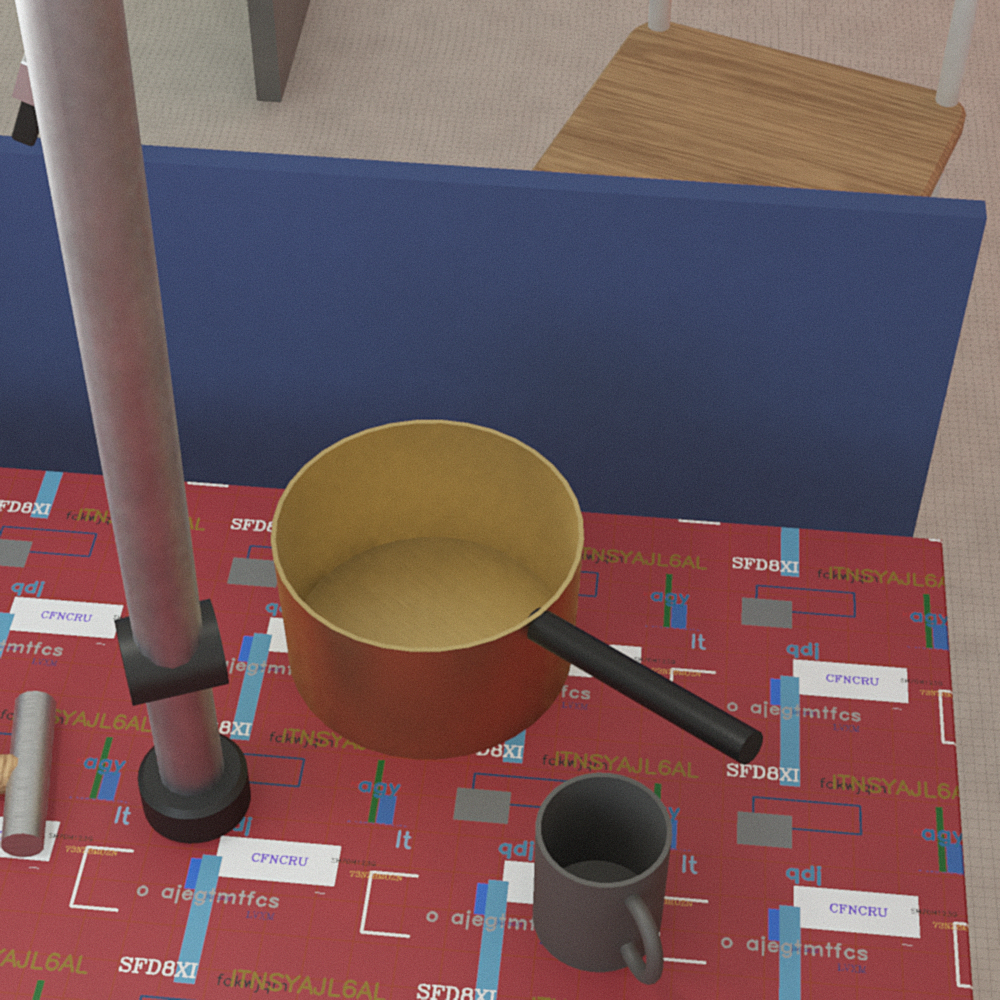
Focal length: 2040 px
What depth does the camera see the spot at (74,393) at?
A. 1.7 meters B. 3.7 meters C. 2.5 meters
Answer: A
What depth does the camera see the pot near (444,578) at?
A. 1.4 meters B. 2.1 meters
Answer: A
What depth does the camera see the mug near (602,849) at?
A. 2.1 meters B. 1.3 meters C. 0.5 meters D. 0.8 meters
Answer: B
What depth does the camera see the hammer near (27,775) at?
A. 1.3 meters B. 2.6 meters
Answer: A
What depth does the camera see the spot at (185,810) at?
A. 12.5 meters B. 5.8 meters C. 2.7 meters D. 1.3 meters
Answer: D
